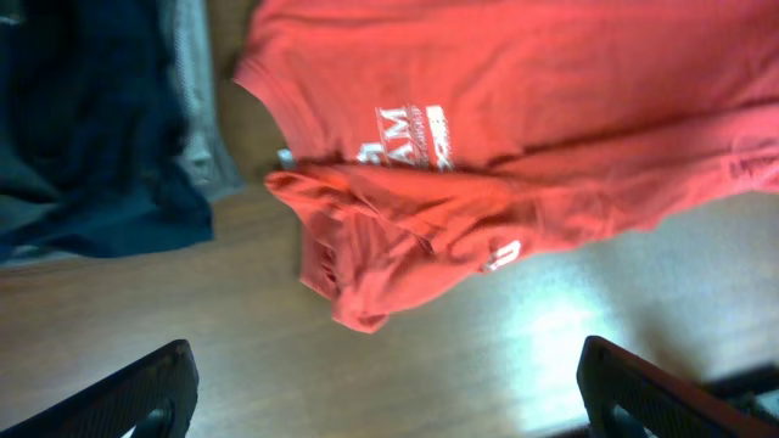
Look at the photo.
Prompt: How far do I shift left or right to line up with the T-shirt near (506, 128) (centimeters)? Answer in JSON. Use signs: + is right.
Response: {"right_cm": 11.5}

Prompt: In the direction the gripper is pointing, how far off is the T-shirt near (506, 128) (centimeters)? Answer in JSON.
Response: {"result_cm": 32.0}

